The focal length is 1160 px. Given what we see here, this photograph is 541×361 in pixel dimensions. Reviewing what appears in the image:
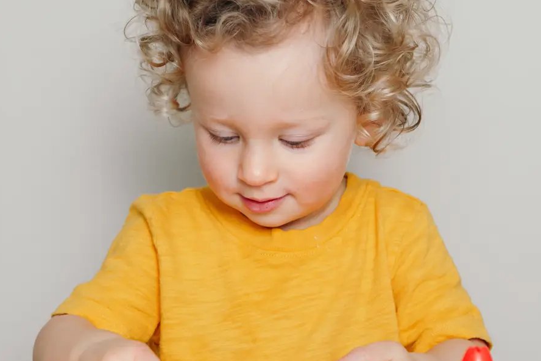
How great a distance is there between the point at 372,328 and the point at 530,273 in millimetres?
451

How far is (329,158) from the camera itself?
3.80 feet

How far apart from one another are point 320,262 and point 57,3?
0.54 m

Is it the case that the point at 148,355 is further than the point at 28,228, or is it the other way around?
the point at 28,228

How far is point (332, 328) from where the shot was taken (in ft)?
4.12

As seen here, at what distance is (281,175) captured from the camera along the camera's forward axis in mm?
1140

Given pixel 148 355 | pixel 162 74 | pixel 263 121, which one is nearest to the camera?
pixel 148 355

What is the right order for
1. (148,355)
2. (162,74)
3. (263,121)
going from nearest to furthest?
(148,355)
(263,121)
(162,74)

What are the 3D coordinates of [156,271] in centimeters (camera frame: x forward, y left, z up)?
(127, 12, -10)

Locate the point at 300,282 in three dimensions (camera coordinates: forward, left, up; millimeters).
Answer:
(1270, -33, -113)

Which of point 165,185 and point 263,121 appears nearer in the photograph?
point 263,121

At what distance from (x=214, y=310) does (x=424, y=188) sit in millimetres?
456

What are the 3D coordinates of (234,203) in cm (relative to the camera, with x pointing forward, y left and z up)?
(119, 4, -2)

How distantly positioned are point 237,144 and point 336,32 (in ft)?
0.49

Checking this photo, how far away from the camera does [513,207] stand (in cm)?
160

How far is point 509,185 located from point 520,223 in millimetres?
56

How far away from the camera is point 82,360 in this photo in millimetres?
969

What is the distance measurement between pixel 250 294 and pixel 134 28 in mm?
450

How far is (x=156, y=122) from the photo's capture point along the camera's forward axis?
1.56 m

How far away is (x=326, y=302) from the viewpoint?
1262mm

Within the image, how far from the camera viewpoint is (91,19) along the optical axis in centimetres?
154

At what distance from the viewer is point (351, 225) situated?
4.23 feet

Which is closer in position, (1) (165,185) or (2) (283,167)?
(2) (283,167)
